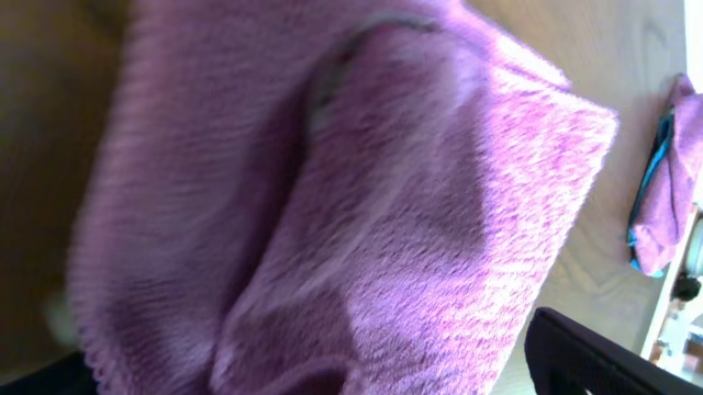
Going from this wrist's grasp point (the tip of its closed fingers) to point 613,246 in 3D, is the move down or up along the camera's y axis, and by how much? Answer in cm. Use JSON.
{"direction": "down", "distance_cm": 2.8}

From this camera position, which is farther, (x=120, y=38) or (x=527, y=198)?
(x=527, y=198)

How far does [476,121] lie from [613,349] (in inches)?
2.59

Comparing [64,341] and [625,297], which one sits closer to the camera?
[64,341]

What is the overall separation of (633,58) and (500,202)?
1.026ft

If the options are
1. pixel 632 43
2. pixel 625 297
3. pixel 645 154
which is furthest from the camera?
pixel 625 297

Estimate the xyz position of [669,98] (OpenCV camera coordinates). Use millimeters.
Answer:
(406, -129, 454)

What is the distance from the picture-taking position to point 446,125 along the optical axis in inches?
3.98

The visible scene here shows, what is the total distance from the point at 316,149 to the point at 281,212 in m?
0.018

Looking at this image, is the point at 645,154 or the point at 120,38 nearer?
the point at 120,38

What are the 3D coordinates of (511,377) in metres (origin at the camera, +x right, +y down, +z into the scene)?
(0.137, 0.157, 0.308)

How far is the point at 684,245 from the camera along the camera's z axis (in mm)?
1042

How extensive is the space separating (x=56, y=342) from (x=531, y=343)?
11.6 cm

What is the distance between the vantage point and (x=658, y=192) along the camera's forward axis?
1.456 ft

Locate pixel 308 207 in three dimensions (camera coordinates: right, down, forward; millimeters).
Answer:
(-11, 2, 88)

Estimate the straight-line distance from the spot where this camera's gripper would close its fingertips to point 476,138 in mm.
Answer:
65

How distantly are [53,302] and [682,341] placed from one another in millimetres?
1559

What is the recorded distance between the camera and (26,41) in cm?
6.7

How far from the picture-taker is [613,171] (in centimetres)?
36.5

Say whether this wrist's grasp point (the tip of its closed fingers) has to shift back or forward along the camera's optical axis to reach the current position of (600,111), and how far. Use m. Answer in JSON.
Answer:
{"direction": "forward", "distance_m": 0.033}

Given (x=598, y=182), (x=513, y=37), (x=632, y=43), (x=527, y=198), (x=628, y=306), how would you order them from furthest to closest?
(x=628, y=306) → (x=598, y=182) → (x=632, y=43) → (x=513, y=37) → (x=527, y=198)

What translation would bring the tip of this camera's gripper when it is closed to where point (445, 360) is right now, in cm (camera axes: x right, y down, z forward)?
(3.2, 2.1, 2.5)

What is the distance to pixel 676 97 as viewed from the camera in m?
0.453

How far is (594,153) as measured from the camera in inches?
5.25

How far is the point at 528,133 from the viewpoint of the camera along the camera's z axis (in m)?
0.116

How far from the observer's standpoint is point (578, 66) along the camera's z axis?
24.1 cm
